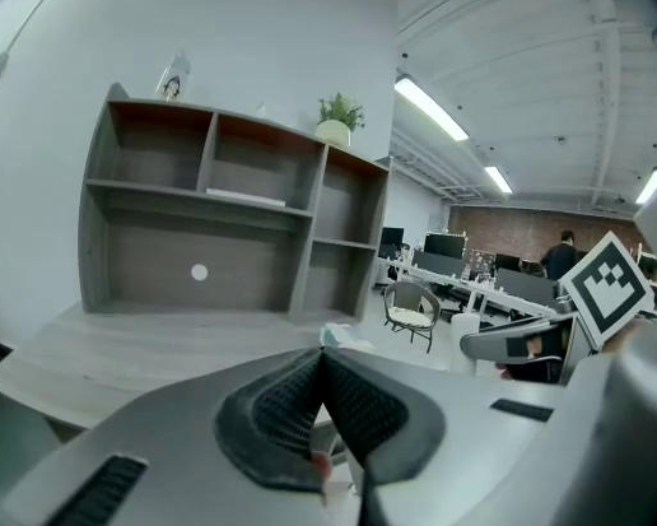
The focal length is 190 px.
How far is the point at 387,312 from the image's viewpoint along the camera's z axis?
1643 mm

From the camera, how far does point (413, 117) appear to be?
216.2 cm

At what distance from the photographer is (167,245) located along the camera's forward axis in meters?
0.45

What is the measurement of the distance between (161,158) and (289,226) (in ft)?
1.45

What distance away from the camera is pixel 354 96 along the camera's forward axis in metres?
0.61

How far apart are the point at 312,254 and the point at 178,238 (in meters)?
0.43

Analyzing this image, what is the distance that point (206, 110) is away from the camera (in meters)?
0.33

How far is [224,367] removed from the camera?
12.85 inches

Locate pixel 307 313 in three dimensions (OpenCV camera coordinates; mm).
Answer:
(-74, 182, 669)

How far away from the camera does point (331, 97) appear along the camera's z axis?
0.58 m

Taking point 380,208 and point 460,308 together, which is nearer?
point 380,208

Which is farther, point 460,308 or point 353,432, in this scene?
point 460,308

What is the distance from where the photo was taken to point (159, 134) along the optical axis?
36.3 centimetres

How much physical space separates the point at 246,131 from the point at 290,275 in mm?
459

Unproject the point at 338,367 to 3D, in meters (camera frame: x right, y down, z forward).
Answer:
(0.005, 0.055, 0.094)

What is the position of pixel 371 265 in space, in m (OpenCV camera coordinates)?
(0.150, 0.009, 0.671)

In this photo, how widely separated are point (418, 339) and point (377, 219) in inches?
78.65

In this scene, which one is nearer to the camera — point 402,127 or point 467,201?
point 402,127

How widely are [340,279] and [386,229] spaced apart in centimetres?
294.3

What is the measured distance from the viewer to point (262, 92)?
0.47 meters

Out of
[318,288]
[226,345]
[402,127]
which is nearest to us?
[226,345]

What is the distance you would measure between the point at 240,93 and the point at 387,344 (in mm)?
899

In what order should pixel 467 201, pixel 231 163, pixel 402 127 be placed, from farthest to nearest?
pixel 467 201 → pixel 402 127 → pixel 231 163
